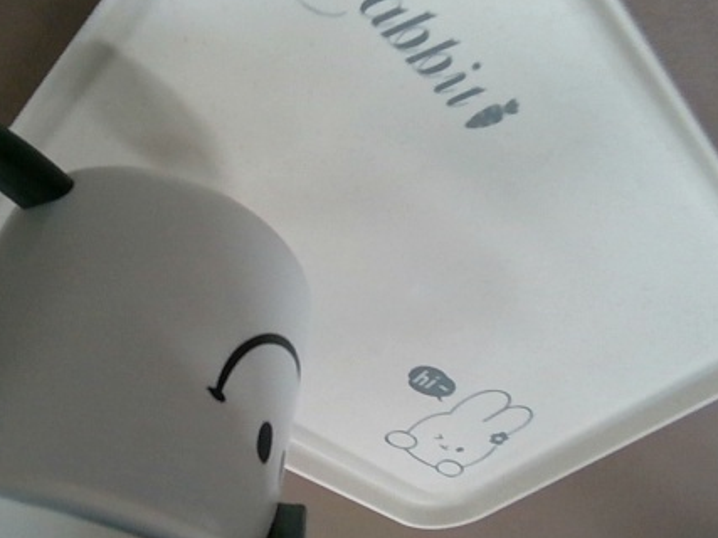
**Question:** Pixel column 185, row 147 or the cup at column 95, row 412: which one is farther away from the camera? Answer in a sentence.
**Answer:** Pixel column 185, row 147 lies farther out.

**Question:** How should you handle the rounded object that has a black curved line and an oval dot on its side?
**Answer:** Grip its sides gently and lift slowly

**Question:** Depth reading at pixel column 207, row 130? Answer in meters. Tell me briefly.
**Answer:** Estimated at 0.208 m.

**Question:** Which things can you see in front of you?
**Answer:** A white tray and a white cup-like object

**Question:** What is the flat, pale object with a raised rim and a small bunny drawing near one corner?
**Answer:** It is a white tray with rounded corners.

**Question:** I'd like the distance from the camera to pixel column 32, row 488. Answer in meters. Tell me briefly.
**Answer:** Close to 0.091 m.

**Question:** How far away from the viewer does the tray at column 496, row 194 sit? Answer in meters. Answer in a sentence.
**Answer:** It's 0.240 m away.

